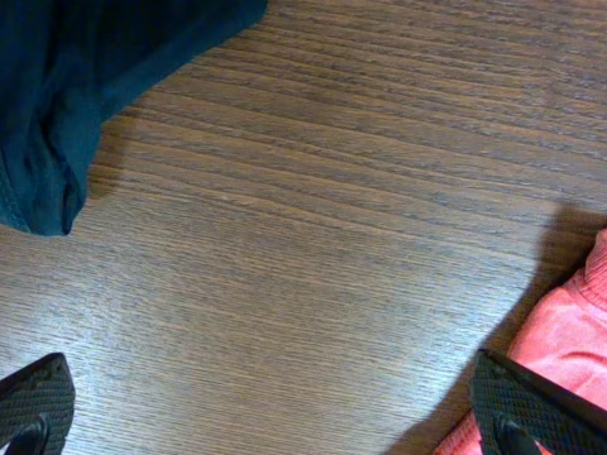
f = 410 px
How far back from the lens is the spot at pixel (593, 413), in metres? 0.067
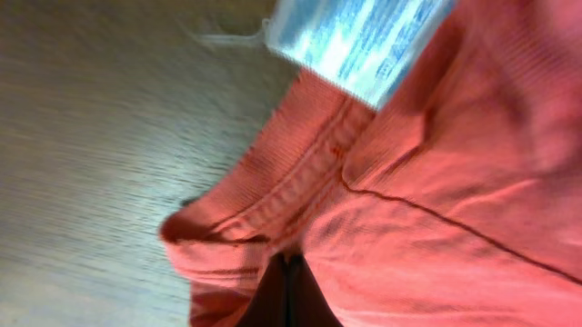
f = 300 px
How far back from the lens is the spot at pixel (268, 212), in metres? 0.096
